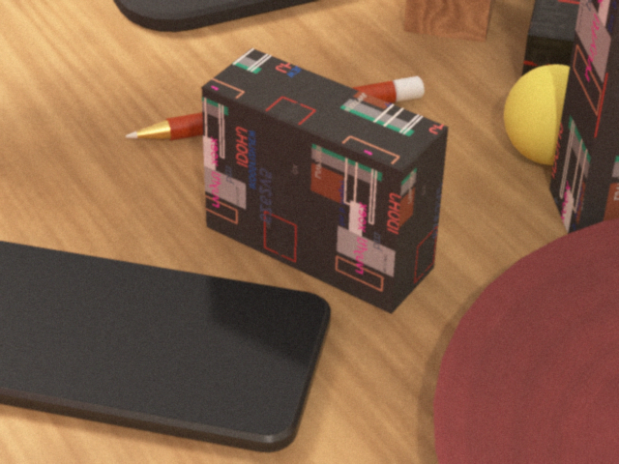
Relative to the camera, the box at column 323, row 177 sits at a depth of 497 mm.
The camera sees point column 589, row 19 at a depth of 507 mm.
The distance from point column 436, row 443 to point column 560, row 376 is 65 mm.
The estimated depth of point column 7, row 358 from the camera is 486 mm.
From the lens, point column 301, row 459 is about 466 mm away.
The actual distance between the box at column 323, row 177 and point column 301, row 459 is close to 98 mm.
